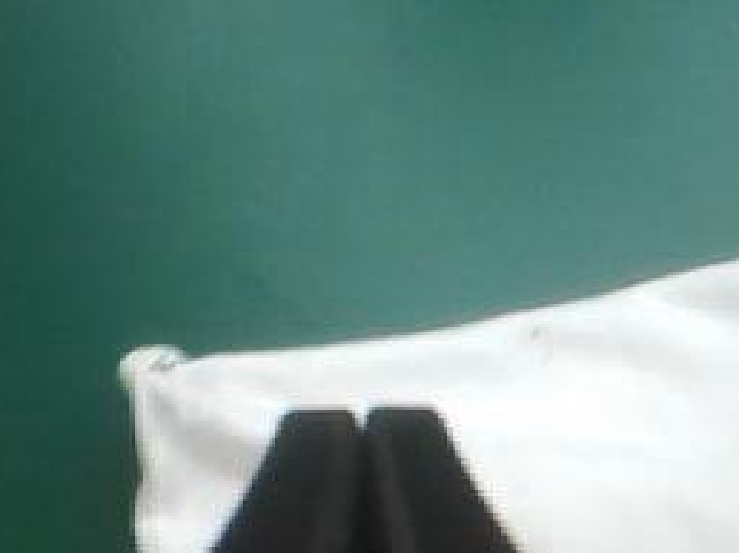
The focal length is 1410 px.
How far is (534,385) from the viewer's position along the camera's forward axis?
0.43 m

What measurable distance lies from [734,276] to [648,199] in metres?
0.04

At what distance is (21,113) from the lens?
47.9 centimetres

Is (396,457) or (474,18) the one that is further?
(474,18)

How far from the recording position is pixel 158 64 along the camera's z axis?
0.48m

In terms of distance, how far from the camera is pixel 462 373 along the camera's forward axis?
1.405ft

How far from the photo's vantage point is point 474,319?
43.9cm

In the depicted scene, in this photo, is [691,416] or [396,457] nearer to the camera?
[396,457]

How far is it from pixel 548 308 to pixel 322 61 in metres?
0.12

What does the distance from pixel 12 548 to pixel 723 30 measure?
279 mm

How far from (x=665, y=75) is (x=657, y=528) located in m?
0.15

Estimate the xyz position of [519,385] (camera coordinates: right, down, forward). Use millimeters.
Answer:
(45, 32, 427)

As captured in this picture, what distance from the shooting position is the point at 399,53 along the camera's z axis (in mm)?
477

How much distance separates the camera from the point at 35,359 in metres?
0.45

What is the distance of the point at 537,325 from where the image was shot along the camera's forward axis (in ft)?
1.42

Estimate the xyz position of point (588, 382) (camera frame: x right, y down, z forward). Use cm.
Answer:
(6.5, 3.1, 42.7)

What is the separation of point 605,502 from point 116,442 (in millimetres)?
146

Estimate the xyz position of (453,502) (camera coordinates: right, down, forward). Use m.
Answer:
(0.006, 0.016, 0.100)

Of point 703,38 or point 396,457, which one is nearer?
point 396,457

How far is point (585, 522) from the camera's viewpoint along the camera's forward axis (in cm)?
41.1

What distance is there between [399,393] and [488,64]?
12.0cm
